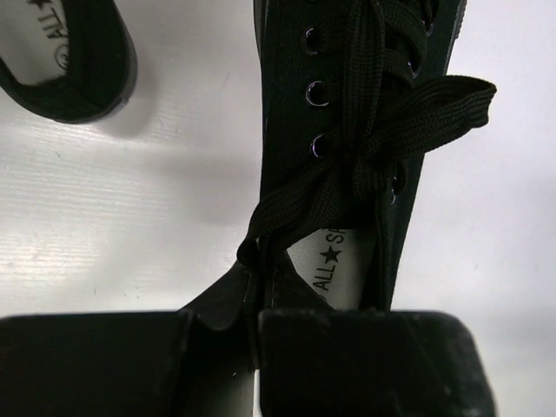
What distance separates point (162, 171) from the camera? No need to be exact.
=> 27 cm
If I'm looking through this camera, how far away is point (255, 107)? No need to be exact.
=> 28 cm
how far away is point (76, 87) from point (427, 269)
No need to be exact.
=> 35 cm
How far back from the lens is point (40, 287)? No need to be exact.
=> 26 cm
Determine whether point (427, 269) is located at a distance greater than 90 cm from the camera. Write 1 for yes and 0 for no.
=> 0
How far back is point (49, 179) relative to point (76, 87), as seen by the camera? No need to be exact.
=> 10 cm
